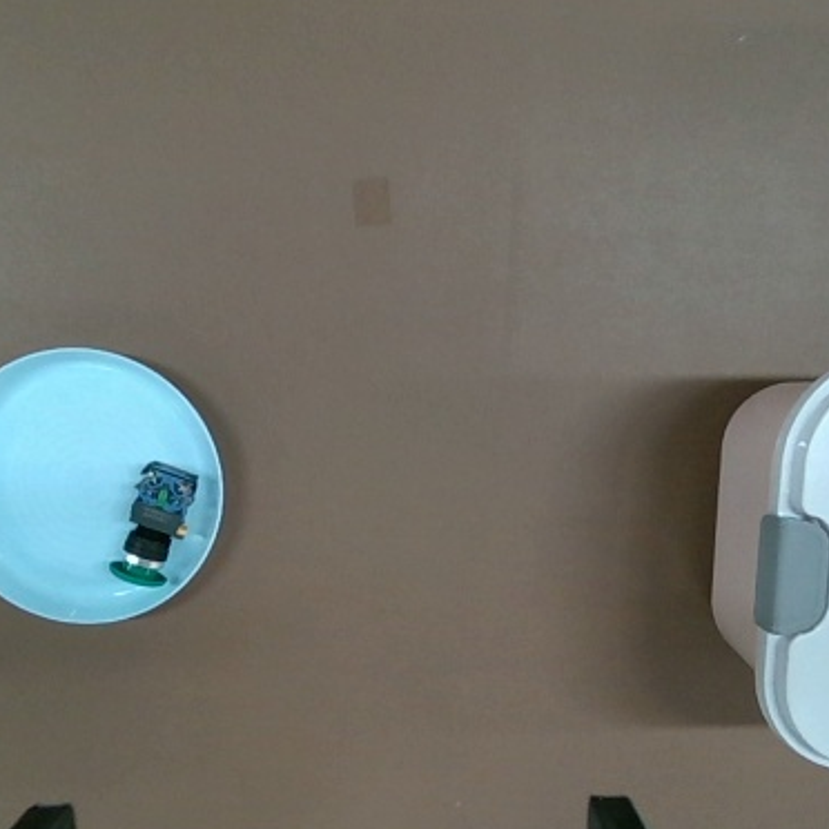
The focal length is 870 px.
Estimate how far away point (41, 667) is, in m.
0.61
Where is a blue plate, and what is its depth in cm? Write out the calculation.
Position in the image: (45, 451)
Edges: (80, 348), (80, 622)
Span in pixels = 622 − 348 = 274 px
Physical span ≈ 18.5 cm
Depth = focal length × physical span ÷ span in pixels = 870 × 18.5 ÷ 274 = 58.7 cm
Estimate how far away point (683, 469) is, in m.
0.60
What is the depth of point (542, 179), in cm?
56.7
